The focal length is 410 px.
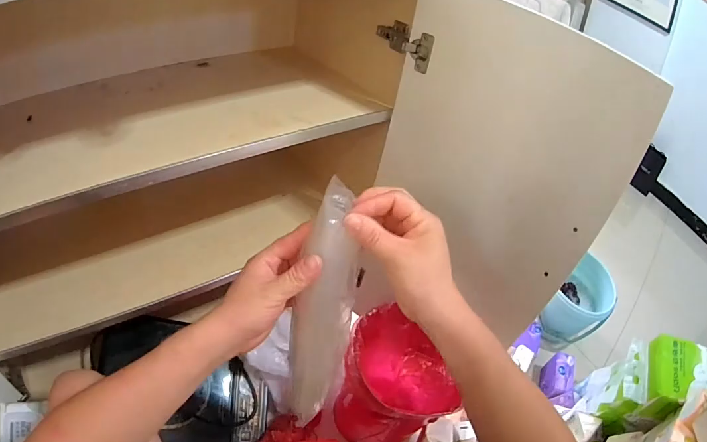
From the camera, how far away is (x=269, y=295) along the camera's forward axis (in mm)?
343

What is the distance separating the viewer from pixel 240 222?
0.77 metres

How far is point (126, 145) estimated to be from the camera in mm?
447

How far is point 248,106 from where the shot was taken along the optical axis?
0.59 m

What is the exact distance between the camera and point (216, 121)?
1.767 feet

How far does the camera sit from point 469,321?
1.016 feet

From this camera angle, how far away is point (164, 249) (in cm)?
66.5

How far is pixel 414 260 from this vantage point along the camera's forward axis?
0.32m

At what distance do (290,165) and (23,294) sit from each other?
1.961 ft

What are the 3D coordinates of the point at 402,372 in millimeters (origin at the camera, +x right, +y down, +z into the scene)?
(102, 289, 744)

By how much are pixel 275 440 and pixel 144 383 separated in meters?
0.49

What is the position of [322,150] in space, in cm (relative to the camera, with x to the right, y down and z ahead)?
(-7.2, -16.4, 94.1)

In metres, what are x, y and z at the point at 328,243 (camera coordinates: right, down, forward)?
(-0.022, 0.019, 0.350)

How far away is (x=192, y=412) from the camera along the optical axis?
667 millimetres
